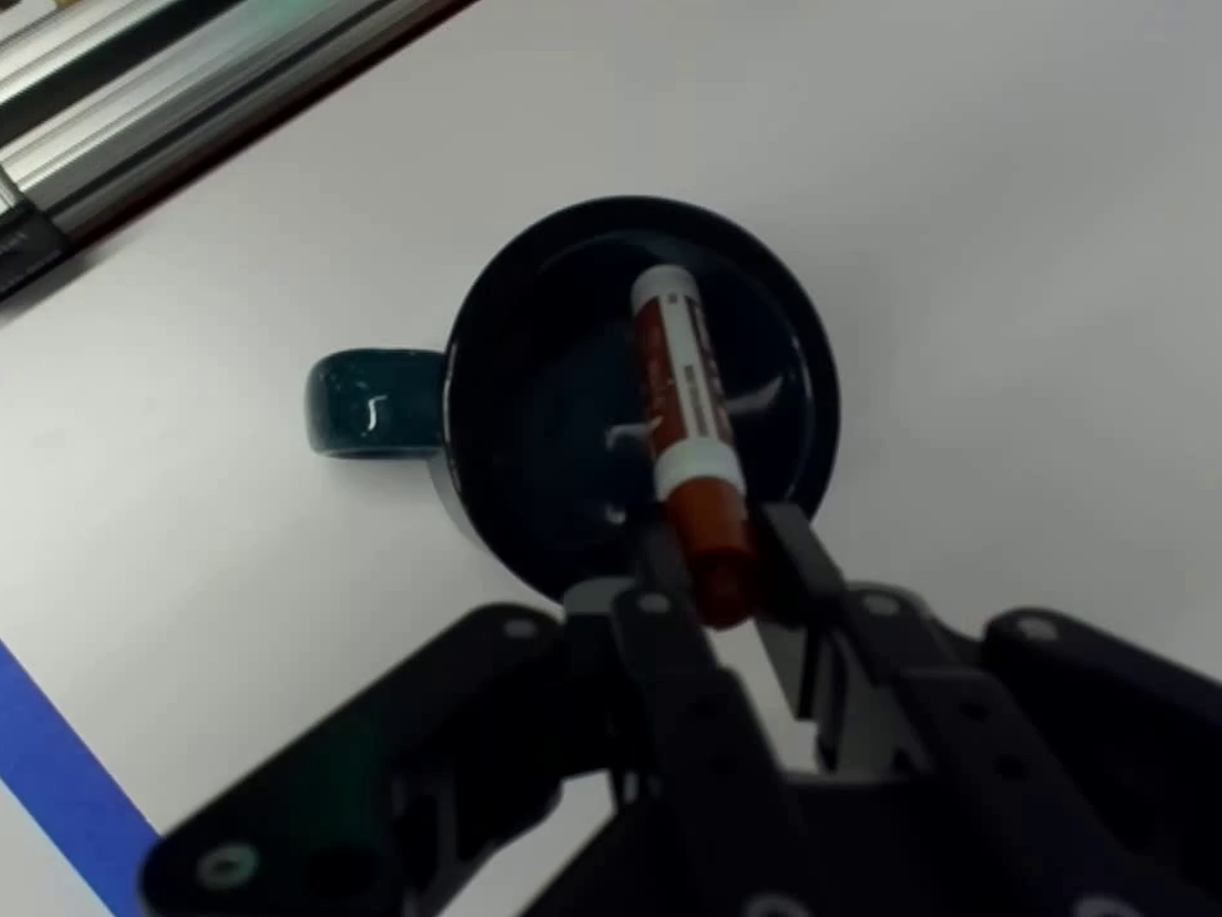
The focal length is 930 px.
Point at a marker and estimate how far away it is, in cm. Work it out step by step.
Pixel: (689, 420)
Endpoints: (653, 456), (732, 437)
Size in the image = √((732 − 653)² + (456 − 437)²) = 81 px
True size ≈ 1.6 cm
Depth = focal length × true size / size in the image = 930 × 1.6 / 81 = 18.4 cm
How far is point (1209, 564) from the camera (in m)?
0.370
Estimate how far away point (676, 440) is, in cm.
18.6
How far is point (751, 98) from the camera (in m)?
0.336
